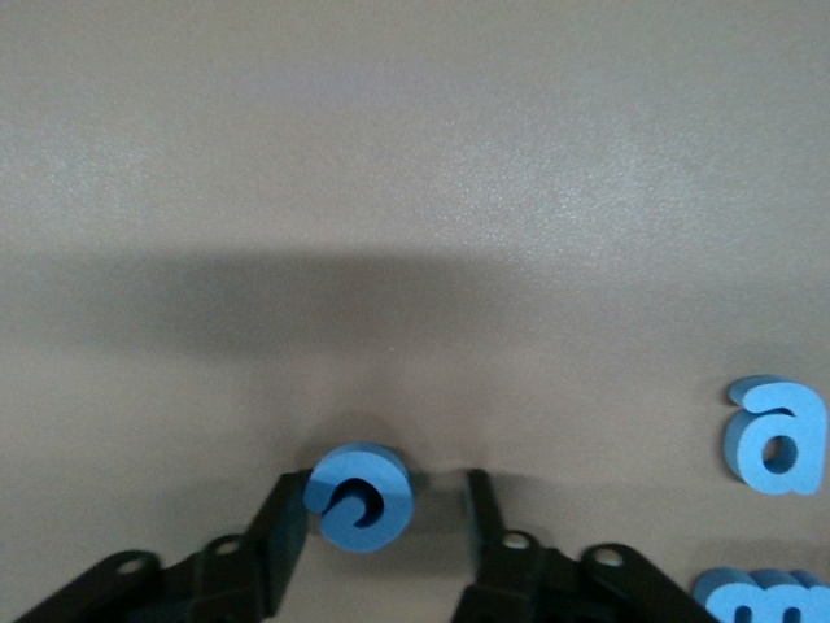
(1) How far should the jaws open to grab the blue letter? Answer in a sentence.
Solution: It measures about 2.9 centimeters.
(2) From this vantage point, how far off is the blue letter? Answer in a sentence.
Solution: The depth is 14.4 centimeters.
